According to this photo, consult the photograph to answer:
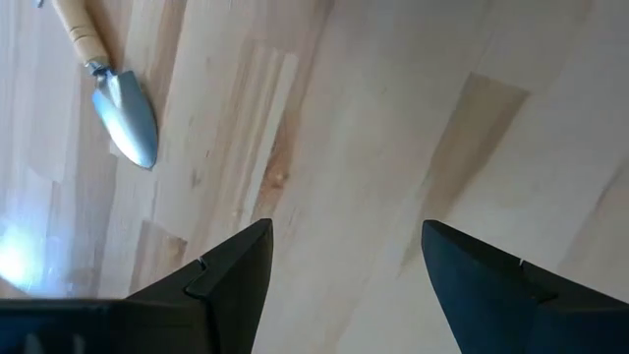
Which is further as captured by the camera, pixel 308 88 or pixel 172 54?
pixel 172 54

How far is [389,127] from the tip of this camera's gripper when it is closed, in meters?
0.095

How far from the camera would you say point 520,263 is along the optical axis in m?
0.072

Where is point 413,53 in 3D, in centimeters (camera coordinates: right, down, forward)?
(5.3, -6.9, 17.4)

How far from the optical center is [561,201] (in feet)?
0.543

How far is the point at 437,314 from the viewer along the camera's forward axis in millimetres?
195

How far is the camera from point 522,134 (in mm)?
165

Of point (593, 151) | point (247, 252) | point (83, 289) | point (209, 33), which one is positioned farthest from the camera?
point (83, 289)

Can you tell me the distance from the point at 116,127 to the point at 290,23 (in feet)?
0.507

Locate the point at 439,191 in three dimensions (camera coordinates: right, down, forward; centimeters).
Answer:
(7.1, 0.7, 18.2)

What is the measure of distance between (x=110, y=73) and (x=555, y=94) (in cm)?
28.3

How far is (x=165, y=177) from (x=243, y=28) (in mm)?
122

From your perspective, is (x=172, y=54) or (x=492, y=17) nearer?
(x=492, y=17)

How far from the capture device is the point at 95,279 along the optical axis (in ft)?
0.922

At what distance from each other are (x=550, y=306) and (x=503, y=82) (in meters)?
0.144

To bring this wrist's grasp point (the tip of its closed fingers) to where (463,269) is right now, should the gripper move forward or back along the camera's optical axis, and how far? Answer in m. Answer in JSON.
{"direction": "back", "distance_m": 0.031}

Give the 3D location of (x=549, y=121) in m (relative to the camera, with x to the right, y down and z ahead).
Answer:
(0.119, -0.030, 0.161)

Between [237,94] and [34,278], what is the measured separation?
286 millimetres

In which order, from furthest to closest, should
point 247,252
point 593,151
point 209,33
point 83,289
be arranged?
point 83,289, point 209,33, point 593,151, point 247,252

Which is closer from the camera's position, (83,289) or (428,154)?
(428,154)

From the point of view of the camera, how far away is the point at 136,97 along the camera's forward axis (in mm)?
230

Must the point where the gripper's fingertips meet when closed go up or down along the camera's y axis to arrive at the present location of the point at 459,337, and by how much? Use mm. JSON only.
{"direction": "down", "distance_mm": 21}

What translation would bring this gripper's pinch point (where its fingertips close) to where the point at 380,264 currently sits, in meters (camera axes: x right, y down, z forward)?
(0.030, 0.034, 0.091)

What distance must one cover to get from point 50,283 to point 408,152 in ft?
1.142

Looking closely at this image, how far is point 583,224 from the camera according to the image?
164 mm

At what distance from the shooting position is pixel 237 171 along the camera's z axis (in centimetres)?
22.0

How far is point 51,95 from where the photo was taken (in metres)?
0.260
